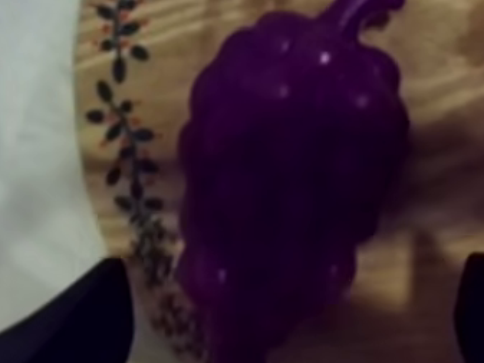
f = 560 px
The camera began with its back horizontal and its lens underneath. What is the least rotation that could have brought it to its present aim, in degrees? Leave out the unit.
18
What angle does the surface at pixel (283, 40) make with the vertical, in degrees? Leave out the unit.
59
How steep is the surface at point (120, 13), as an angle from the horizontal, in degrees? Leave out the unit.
5
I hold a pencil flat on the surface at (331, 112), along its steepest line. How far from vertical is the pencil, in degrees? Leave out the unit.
80
